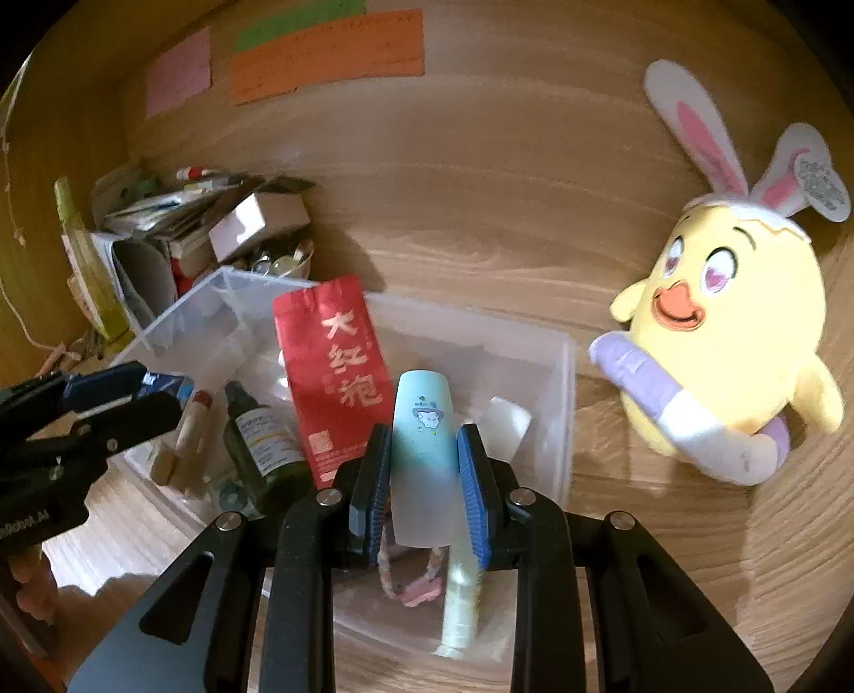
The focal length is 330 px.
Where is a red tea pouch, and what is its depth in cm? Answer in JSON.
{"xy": [336, 369], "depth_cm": 17.6}
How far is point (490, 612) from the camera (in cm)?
12.4
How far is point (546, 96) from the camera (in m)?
0.174
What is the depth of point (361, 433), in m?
0.161
